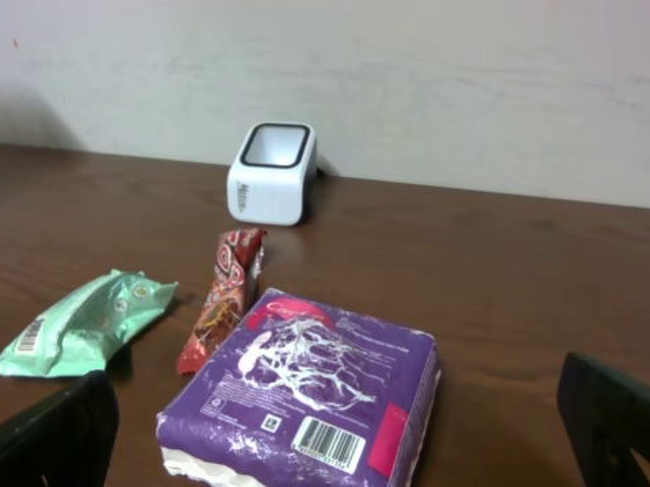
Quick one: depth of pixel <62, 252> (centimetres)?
about 45.5 cm

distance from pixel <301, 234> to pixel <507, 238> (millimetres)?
about 220 mm

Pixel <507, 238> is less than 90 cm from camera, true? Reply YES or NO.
YES

